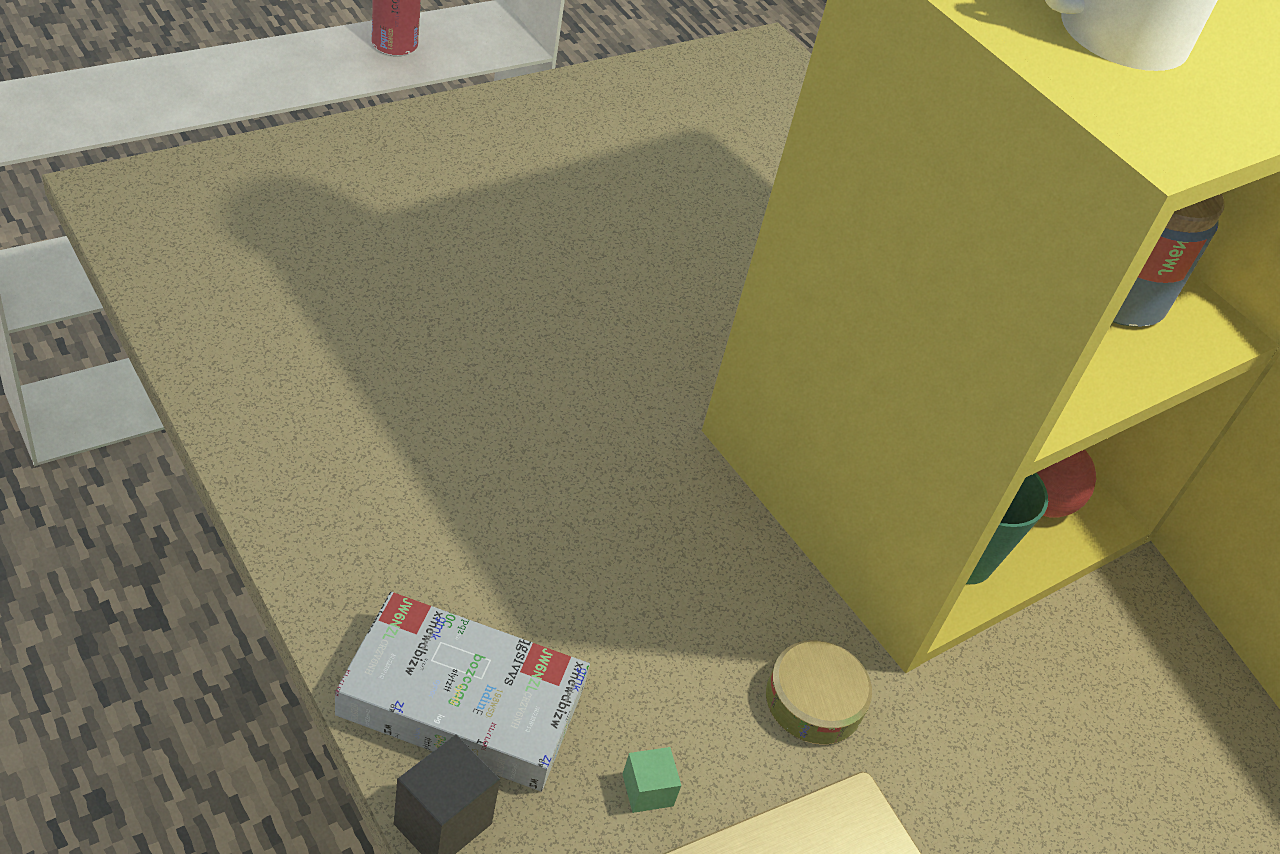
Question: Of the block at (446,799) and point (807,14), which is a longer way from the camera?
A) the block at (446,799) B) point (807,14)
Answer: B) point (807,14)

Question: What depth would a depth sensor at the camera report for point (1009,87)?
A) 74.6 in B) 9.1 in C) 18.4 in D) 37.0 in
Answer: D) 37.0 in

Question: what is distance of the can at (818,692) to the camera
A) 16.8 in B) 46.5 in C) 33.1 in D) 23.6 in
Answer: B) 46.5 in

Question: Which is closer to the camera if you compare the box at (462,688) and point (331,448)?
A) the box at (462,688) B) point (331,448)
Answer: A) the box at (462,688)

